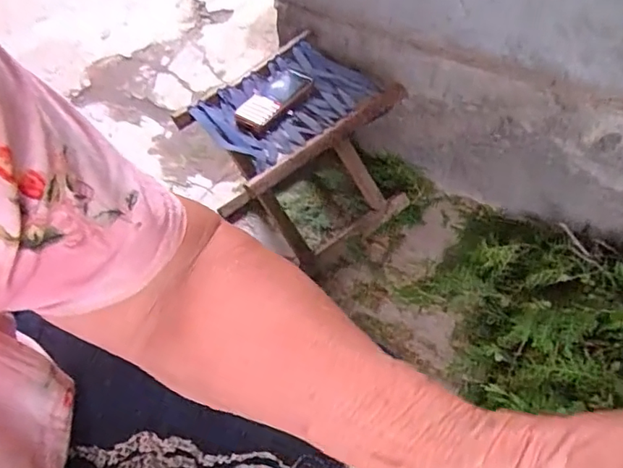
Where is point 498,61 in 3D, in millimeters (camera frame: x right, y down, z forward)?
(252, -232, 729)

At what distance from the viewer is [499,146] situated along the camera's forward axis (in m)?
0.81

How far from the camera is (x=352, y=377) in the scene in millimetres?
255

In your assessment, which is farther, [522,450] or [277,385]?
[277,385]

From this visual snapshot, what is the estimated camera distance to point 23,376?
0.29 metres

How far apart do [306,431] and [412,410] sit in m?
0.06

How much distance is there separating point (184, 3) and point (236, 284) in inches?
51.90

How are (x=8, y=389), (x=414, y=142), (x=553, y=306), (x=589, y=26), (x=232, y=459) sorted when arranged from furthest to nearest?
(x=414, y=142), (x=553, y=306), (x=589, y=26), (x=232, y=459), (x=8, y=389)

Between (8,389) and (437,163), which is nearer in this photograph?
(8,389)

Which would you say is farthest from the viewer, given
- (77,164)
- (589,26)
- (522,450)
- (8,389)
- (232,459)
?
(589,26)

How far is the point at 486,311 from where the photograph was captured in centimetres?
79.7

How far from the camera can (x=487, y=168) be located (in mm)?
857

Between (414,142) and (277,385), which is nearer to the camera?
(277,385)

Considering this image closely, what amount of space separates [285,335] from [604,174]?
64.0cm

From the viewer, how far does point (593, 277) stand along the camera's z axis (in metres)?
0.74

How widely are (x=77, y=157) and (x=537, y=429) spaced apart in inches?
9.30

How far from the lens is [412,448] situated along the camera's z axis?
238mm

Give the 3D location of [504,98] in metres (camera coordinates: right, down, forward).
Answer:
(0.270, -0.190, 0.757)

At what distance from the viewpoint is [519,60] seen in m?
0.71

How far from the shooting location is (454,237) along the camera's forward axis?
90.0 centimetres

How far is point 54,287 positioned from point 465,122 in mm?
690

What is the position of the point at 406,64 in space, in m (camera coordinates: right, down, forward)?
(0.143, -0.256, 0.818)

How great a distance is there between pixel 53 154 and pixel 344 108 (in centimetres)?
54.6
